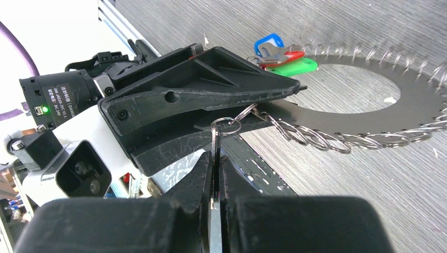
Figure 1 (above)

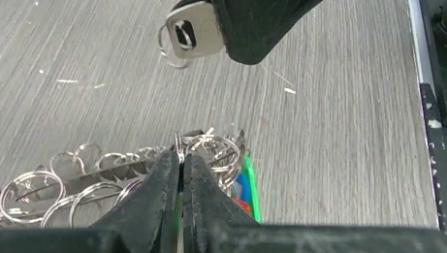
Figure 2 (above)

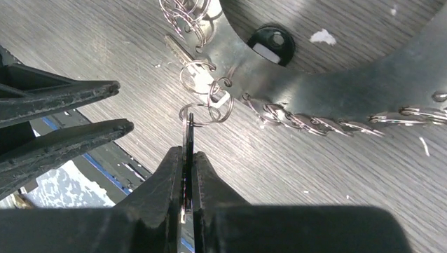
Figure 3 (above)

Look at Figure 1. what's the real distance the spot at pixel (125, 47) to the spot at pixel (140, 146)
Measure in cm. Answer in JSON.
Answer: {"value_cm": 51}
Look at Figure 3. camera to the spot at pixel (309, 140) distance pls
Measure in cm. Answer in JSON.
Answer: {"value_cm": 17}
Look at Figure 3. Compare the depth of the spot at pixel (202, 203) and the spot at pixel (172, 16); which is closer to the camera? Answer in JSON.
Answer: {"value": "spot at pixel (202, 203)"}
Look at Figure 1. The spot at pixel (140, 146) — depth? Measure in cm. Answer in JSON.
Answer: {"value_cm": 16}
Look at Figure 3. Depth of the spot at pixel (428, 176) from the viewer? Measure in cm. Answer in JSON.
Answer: {"value_cm": 15}
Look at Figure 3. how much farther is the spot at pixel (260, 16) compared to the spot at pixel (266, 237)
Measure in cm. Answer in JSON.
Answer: {"value_cm": 11}
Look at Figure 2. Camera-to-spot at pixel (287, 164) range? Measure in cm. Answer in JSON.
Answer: {"value_cm": 28}
